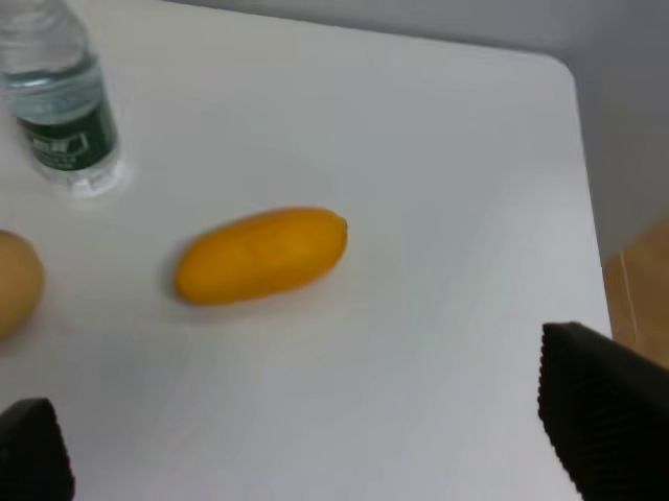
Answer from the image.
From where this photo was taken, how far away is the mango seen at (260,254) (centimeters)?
37.3 cm

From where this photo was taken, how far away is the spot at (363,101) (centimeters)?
50.6 cm

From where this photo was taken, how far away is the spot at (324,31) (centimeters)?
53.5 cm

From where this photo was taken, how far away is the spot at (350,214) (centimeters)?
45.6 cm

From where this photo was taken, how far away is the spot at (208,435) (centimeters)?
37.1 cm

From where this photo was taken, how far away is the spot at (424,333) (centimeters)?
42.0 cm

